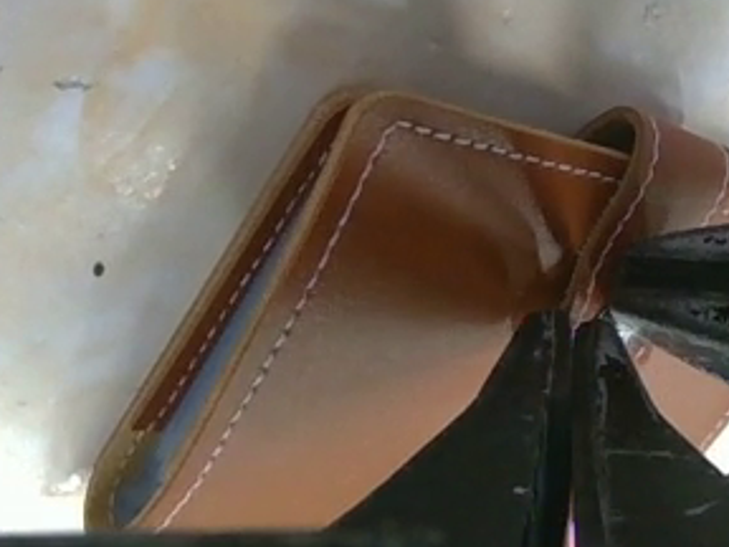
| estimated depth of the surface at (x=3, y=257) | 5.2 inches |
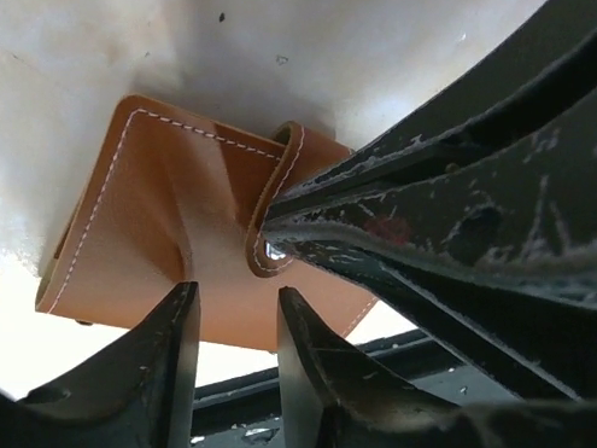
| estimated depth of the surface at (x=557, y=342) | 3.5 inches |
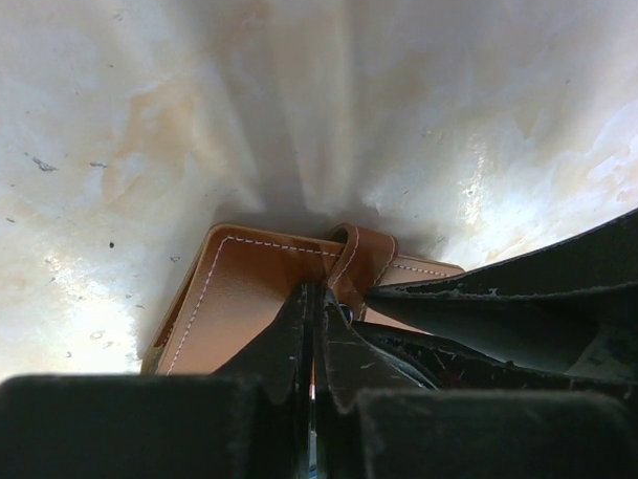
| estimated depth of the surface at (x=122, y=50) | 3.6 inches |
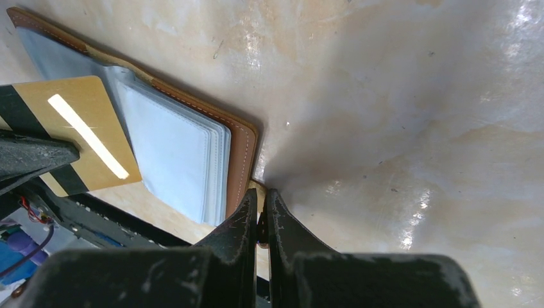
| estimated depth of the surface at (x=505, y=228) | 4.0 inches |
